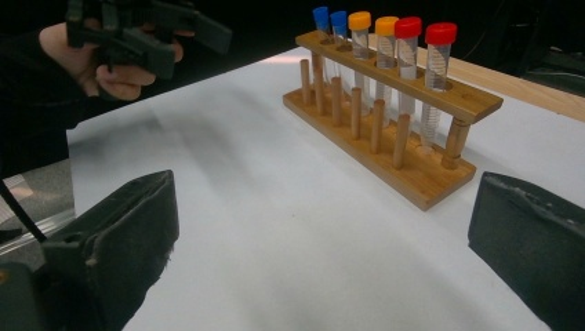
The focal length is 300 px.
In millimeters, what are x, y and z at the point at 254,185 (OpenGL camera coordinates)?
(-38, -21, -306)

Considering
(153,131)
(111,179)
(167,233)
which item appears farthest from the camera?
(153,131)

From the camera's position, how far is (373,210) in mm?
266

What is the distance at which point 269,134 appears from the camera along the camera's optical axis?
1.218ft

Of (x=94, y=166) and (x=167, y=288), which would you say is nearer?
(x=167, y=288)

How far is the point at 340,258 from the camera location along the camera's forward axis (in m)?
0.235

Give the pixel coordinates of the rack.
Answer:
(392, 116)

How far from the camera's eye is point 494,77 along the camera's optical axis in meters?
0.453

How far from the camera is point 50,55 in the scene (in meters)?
0.280

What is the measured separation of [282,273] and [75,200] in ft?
0.804

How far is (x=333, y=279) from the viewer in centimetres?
22.3

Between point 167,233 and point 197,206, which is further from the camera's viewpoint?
point 197,206

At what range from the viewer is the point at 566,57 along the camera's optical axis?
164.3cm

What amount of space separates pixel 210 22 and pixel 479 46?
57.69 inches

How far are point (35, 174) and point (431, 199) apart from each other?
1.731 metres

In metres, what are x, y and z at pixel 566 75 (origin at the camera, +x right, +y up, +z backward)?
(1.410, 0.463, -1.532)

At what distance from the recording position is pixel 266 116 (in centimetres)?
40.3

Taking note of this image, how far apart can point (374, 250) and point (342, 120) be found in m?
0.165
